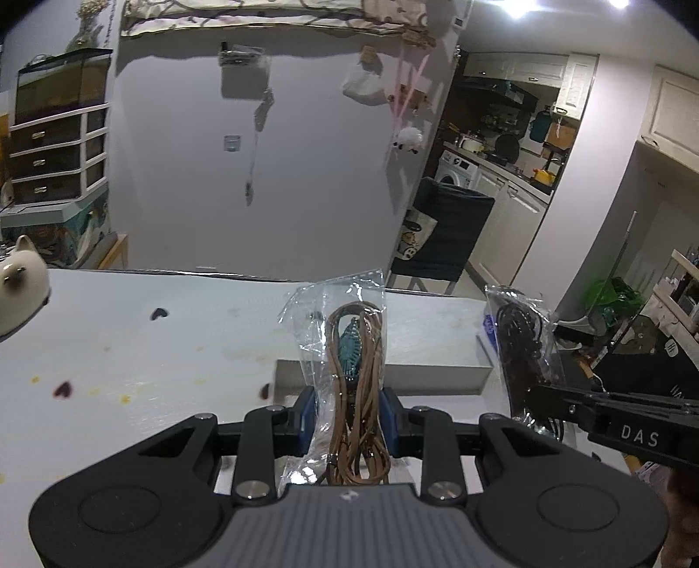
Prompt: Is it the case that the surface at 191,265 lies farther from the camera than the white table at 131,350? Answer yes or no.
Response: Yes.

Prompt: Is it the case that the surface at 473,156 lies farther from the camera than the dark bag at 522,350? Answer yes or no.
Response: Yes.

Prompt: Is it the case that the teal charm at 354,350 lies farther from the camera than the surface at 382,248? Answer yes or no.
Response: No.

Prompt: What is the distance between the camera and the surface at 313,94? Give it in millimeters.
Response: ~858 millimeters.

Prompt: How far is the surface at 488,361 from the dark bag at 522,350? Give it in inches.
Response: ~14.9 inches.

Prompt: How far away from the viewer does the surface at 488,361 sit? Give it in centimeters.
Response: ~54.4 centimeters.

